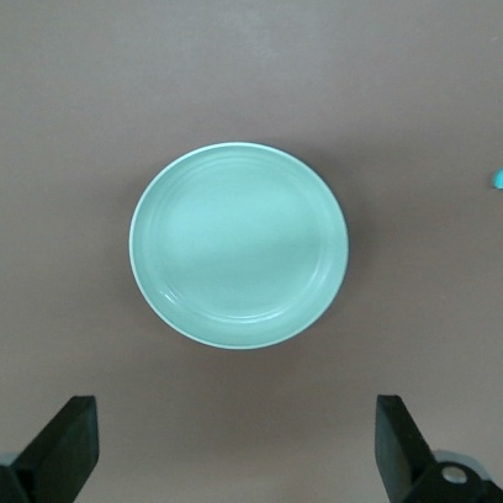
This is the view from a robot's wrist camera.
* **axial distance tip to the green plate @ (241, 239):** 11 inches.
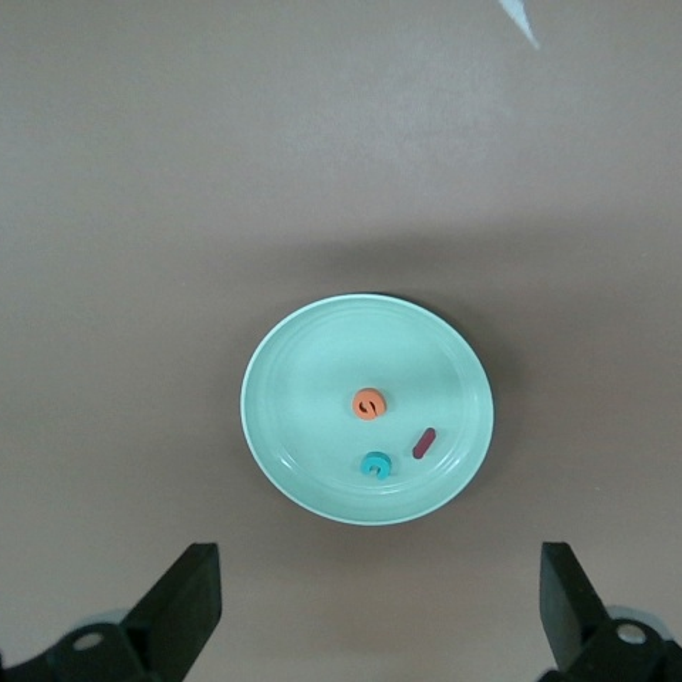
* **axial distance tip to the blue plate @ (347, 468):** 12 inches.
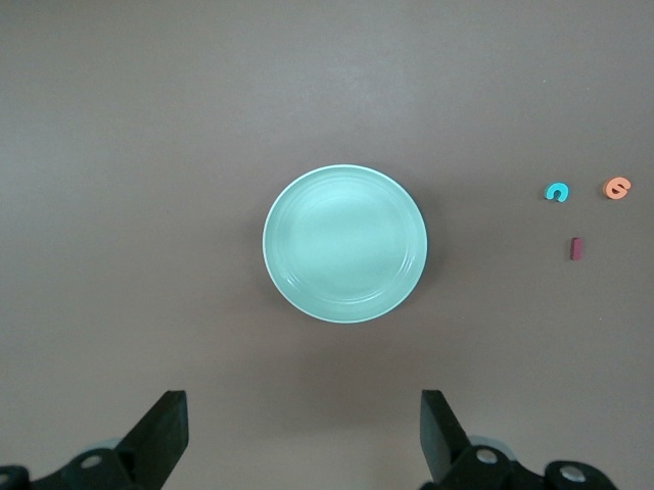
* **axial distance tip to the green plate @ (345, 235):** 13 inches.
